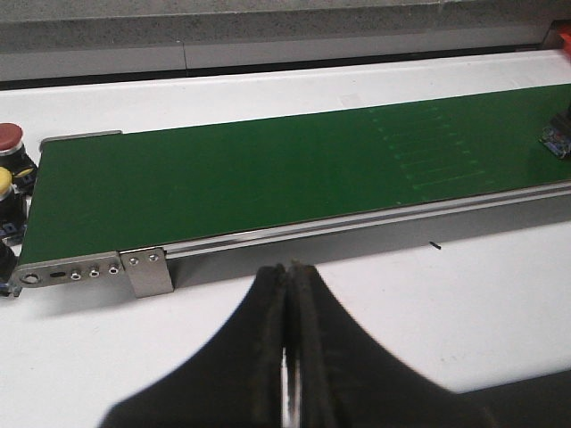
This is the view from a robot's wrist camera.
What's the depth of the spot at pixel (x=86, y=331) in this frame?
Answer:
0.38 m
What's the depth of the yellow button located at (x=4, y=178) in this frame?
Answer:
0.40 m
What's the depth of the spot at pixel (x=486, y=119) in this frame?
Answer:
0.49 m
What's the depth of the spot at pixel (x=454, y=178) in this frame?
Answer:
0.42 m
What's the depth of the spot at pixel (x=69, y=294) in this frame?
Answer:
0.40 m
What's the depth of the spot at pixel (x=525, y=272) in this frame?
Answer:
0.44 m
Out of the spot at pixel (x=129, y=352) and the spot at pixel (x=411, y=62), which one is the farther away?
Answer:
the spot at pixel (x=411, y=62)
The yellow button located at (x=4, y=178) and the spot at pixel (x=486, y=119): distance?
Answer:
0.49 m
